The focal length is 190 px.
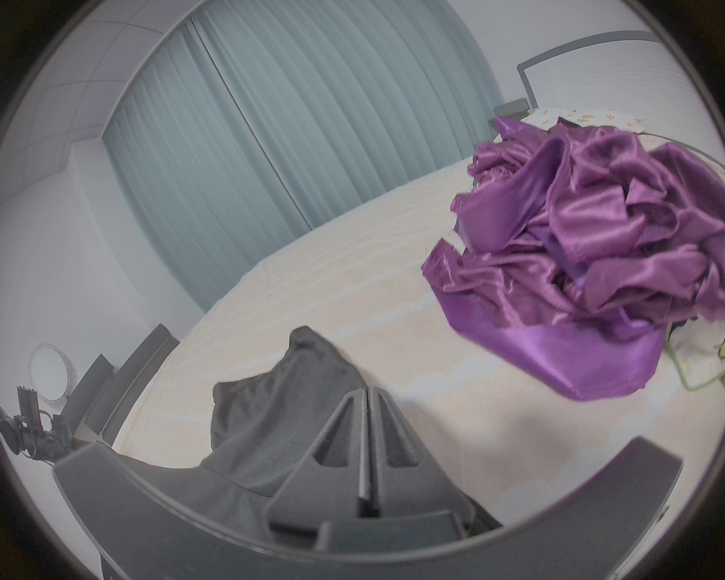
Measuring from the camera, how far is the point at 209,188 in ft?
3.951

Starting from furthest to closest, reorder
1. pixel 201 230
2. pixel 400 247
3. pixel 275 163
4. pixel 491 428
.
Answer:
1. pixel 201 230
2. pixel 275 163
3. pixel 400 247
4. pixel 491 428

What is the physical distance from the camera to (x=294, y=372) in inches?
5.84

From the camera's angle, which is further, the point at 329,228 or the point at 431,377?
the point at 329,228

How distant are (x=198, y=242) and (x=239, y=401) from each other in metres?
1.958

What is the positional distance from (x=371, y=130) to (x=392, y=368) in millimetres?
1424

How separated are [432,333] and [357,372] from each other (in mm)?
62

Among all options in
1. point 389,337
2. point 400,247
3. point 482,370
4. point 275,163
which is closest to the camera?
point 482,370

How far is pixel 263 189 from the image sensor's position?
1.245 meters

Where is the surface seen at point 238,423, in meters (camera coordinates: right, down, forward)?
(-0.102, 0.109, 0.125)

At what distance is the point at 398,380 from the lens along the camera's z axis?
122mm

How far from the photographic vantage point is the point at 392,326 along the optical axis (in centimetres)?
16.5

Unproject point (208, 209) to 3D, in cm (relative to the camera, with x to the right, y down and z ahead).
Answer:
(-128.1, -67.2, 129.4)

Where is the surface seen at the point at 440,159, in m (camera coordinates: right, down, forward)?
(0.534, -0.895, 1.136)

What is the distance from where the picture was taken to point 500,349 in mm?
95

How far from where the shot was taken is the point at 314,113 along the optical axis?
0.981 m

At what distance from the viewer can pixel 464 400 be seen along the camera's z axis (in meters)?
0.091

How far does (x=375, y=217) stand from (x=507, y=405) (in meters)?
0.547

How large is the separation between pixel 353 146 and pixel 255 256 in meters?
1.147

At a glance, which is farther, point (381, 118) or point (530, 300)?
point (381, 118)

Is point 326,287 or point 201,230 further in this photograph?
point 201,230

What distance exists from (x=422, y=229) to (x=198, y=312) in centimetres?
247.0

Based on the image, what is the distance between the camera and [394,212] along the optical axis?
506 mm
